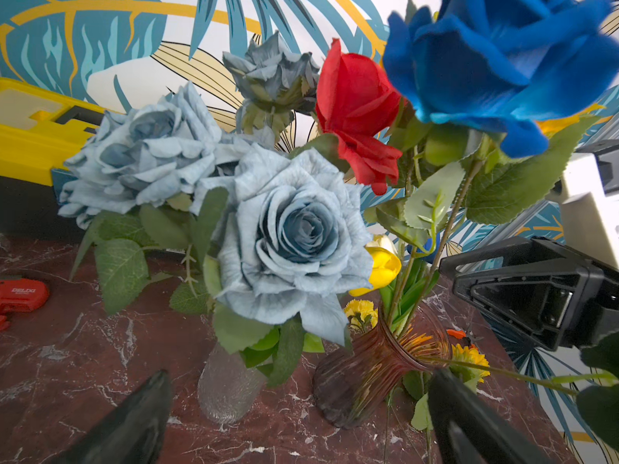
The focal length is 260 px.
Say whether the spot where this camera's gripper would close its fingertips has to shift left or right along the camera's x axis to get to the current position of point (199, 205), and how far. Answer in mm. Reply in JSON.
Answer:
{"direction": "left", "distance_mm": 48}

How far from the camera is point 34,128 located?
0.335 metres

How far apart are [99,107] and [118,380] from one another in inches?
16.00

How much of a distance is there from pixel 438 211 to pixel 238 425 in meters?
0.378

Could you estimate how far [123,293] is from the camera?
14.8 cm

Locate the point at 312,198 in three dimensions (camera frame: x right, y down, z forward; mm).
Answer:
(1, -15, 129)

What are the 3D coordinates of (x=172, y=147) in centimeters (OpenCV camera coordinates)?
(-6.4, -3.7, 11.8)

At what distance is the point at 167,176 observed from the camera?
0.376 feet

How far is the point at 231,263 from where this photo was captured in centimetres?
11.2

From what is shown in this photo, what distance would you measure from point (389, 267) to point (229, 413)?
29.5 centimetres

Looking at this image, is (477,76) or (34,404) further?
(34,404)

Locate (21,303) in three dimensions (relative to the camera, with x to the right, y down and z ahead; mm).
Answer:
(-384, 90, 331)

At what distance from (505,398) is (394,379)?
462 mm

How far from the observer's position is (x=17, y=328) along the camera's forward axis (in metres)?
0.328

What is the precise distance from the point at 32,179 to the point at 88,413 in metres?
0.292

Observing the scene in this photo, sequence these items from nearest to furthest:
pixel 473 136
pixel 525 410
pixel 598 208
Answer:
pixel 473 136, pixel 598 208, pixel 525 410

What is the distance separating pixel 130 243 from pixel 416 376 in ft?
1.799

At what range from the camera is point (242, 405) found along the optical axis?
0.330 metres

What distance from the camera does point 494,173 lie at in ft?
0.666

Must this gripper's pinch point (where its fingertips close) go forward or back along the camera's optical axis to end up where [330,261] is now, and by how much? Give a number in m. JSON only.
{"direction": "forward", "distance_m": 0.031}

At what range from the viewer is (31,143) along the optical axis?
31.9cm

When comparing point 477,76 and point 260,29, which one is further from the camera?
point 260,29

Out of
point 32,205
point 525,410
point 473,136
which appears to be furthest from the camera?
point 525,410

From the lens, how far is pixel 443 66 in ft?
0.276

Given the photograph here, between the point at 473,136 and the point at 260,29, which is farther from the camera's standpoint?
the point at 260,29

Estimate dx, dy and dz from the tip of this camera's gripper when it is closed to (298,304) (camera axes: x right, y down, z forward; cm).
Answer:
(-0.1, -1.9, 2.4)

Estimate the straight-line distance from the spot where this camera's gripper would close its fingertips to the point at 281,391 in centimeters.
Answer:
37.5
